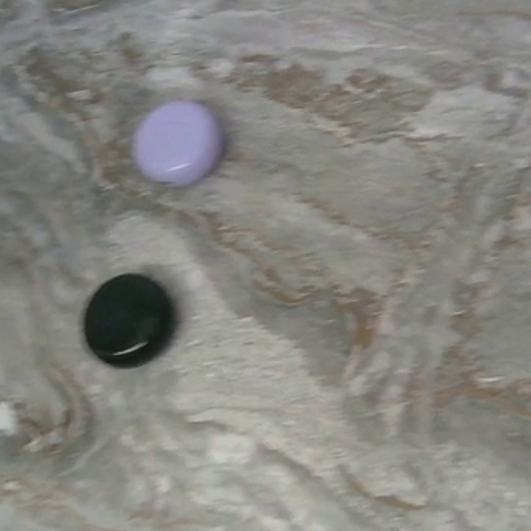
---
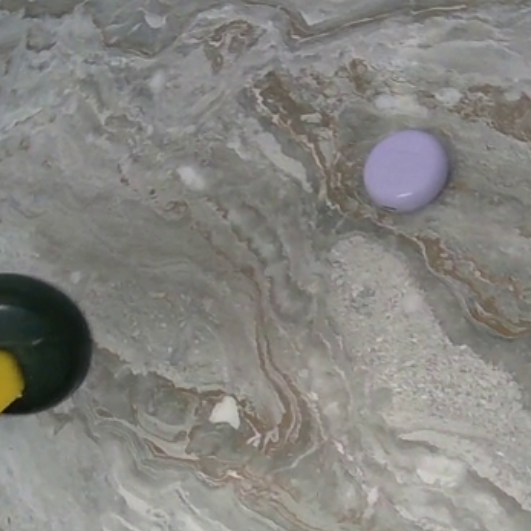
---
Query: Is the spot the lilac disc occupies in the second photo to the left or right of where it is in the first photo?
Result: right
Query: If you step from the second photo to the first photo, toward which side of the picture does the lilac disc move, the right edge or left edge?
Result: left edge
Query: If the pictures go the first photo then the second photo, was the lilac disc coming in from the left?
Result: yes
